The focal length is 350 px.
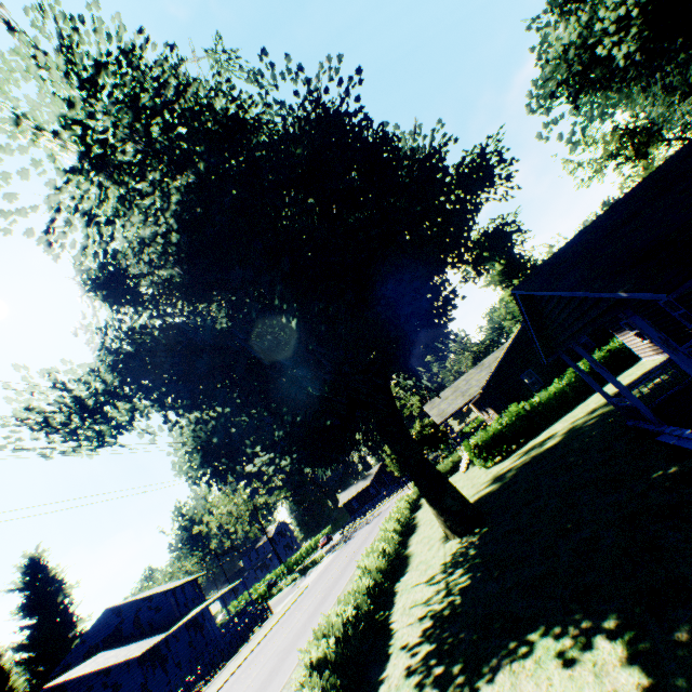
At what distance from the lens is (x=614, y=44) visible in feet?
53.6

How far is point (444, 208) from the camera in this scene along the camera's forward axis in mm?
20234

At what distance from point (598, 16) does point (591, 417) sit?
1801cm

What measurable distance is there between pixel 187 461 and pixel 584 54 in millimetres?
26961

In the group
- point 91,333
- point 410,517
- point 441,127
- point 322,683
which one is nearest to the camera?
point 322,683

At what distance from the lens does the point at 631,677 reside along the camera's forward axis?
462 centimetres

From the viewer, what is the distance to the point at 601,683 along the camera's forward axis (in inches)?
190

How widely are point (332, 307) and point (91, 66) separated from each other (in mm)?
11412

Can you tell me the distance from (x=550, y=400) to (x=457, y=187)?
51.1 feet

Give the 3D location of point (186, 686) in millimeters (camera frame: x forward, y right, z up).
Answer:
(22594, -10414, -22205)

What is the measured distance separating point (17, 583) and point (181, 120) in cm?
6998

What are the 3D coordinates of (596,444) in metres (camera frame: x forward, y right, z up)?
(13.65, 9.87, -3.90)

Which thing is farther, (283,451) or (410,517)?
(410,517)

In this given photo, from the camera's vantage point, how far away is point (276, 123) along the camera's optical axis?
1641 centimetres

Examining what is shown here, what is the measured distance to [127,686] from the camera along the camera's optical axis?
87.4 ft

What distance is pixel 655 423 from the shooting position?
10.5 m

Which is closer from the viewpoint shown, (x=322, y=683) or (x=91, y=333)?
(x=322, y=683)

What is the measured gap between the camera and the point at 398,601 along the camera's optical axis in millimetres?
13164

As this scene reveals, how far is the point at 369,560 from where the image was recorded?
16844 mm

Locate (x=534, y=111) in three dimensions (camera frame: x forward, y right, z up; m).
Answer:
(21.97, 11.98, 14.86)

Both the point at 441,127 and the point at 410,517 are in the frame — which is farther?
the point at 410,517

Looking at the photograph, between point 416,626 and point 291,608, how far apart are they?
24.5m

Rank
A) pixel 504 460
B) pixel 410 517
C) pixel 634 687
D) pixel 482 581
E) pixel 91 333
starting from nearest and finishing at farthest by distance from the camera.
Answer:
pixel 634 687, pixel 482 581, pixel 91 333, pixel 504 460, pixel 410 517
